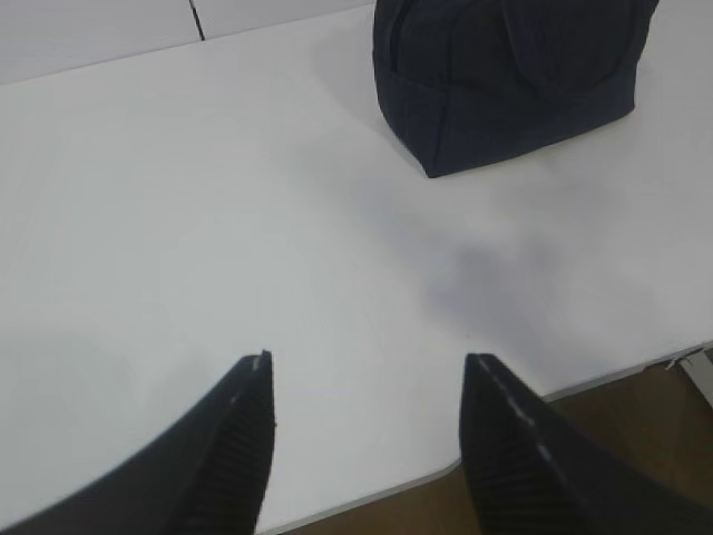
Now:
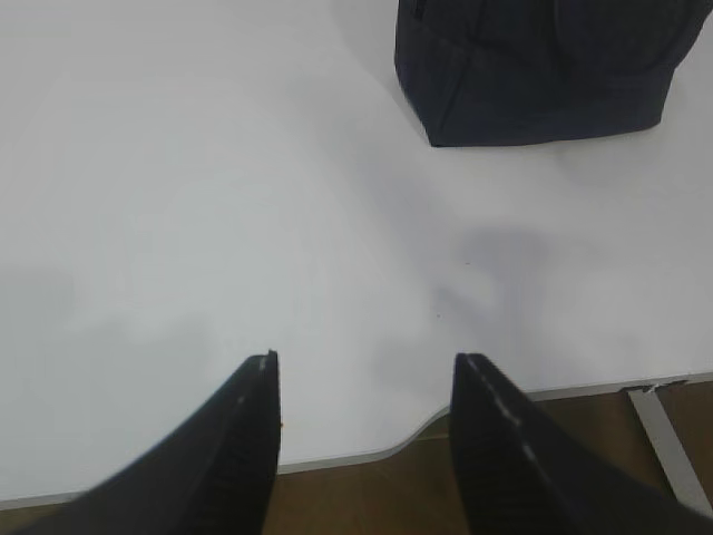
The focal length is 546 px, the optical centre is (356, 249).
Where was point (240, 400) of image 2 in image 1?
on the gripper
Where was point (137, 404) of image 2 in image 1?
hidden
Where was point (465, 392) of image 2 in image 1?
on the gripper
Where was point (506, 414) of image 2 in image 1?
on the gripper
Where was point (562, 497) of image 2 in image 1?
on the gripper
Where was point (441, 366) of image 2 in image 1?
hidden
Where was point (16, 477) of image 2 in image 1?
out of view
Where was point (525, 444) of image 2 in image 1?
on the gripper
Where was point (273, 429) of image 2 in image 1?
on the gripper
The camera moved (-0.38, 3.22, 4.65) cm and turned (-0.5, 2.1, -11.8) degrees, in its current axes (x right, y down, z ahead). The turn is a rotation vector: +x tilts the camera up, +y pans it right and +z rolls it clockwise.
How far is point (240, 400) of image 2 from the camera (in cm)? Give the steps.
Match in image 1: it moves with the camera, so can't triangulate
Estimated depth ≈ 9.5 cm
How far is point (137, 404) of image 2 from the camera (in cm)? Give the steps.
Match in image 1: hidden, so can't triangulate
Estimated depth ≈ 34.5 cm
